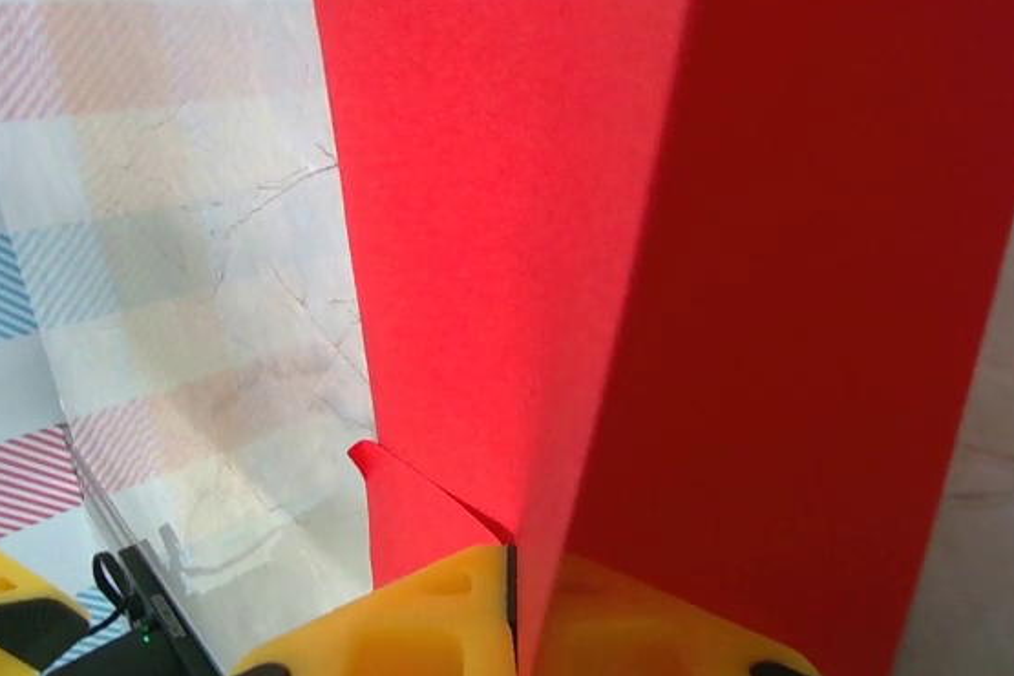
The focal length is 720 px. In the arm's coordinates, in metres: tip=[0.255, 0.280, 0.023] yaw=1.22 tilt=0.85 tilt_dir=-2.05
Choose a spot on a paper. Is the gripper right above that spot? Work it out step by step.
Paper: at (534, 203)
Going straight down, the gripper lands at: (568, 553)
Gap right in the image ≈ -0.008 m
Gap up in the image ≈ 0.047 m
Image right, in the arm's axes = (cos(yaw), sin(yaw)) = (cos(1.22), sin(1.22)) = (0.344, 0.939)
Image up, in the arm's axes = (-sin(yaw), cos(yaw)) = (-0.939, 0.344)
Move = gap right · image right + gap up · image up = -0.008 · (0.344, 0.939) + 0.047 · (-0.939, 0.344) = (-0.047, 0.009) m
Goal = tip + move = (0.255, 0.280) + (-0.047, 0.009) = (0.208, 0.289) m
Length of the move = √((-0.047)² + 0.009²) = 0.048 m
Lined up (within 0.02 m)? 0.048 ≥ 0.02, so no
